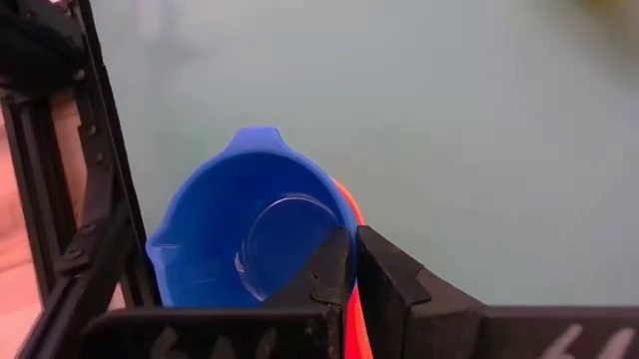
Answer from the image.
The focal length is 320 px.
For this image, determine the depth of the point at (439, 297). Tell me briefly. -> 6.0 cm.
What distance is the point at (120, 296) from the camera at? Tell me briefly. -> About 23.0 cm.
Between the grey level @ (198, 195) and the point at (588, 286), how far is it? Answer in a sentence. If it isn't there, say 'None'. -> None
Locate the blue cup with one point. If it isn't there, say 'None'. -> (250, 239)
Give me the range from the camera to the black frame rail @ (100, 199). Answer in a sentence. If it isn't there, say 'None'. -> It's roughly 21.6 cm from the lens.
